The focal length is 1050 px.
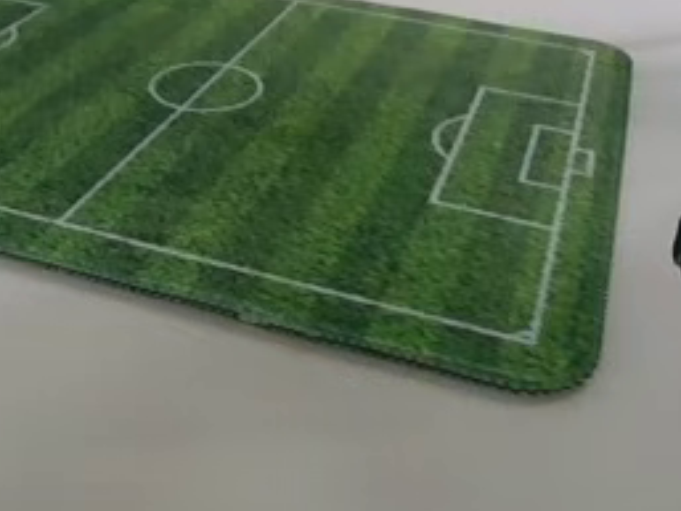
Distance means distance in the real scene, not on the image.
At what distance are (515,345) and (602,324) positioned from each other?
0.070 feet

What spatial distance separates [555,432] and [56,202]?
0.402 feet

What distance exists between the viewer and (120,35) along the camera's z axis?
1.091 ft

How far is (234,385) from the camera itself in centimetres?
19.2

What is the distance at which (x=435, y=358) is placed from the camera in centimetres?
20.2

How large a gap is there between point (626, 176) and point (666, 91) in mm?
64

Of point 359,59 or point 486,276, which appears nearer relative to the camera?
point 486,276

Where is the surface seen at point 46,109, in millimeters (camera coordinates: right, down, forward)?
(-81, -40, 281)

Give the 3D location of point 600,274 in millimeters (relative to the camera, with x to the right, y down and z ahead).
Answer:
(56, 4, 232)

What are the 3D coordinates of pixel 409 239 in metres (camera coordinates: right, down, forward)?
(0.015, -0.004, 0.238)

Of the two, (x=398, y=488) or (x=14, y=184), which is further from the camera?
(x=14, y=184)

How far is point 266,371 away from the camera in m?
0.20

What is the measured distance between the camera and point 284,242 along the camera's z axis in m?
0.23

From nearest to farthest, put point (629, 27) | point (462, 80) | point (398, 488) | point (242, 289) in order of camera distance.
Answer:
point (398, 488)
point (242, 289)
point (462, 80)
point (629, 27)

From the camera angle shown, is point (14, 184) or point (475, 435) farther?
point (14, 184)

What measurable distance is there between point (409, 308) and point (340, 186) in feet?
0.17

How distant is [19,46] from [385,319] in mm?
172

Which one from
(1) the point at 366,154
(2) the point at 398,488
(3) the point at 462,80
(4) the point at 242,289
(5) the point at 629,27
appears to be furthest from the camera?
(5) the point at 629,27

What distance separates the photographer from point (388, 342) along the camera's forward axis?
0.20 m

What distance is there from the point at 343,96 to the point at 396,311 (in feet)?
0.35

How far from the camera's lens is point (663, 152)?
29.1cm

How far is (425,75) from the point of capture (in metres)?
0.32

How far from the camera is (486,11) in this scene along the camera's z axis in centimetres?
38.0
